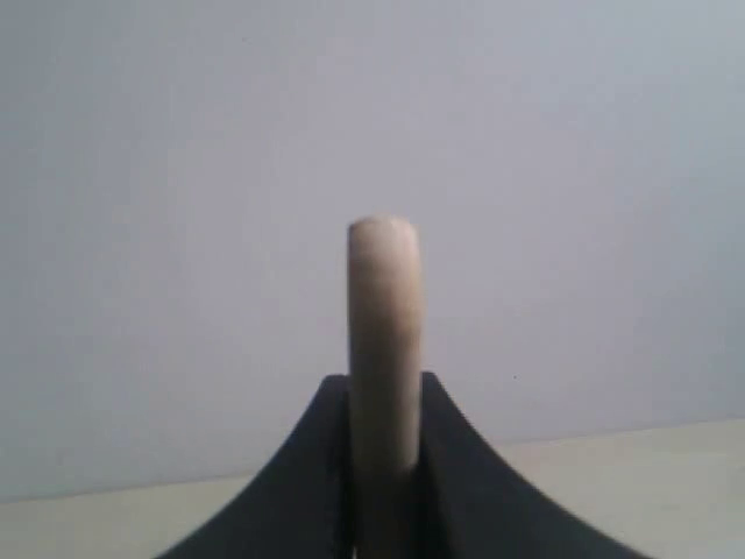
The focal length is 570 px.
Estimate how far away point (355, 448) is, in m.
0.088
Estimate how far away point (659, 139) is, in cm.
53.7
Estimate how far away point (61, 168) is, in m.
0.479
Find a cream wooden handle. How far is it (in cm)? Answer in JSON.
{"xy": [384, 303], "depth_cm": 8.1}
